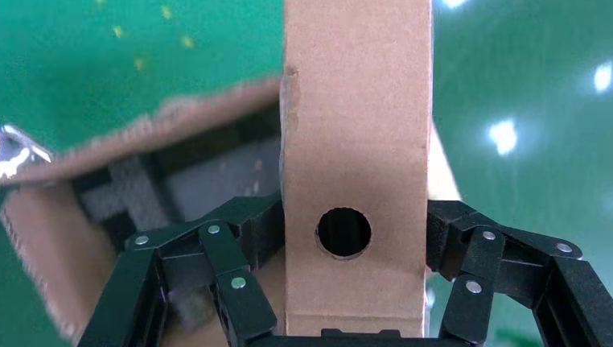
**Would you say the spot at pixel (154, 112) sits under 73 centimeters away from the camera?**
yes

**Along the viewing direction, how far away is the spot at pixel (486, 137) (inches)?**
About 26.4 inches from the camera.

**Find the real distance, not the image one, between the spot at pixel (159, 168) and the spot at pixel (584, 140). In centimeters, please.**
85.0 centimeters or so.

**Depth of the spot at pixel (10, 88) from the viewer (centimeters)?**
I'd estimate 49.4 centimeters.

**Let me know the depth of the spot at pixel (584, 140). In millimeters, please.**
That's 725 millimeters.

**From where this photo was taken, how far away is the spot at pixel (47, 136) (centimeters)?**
50.6 centimeters, roughly.

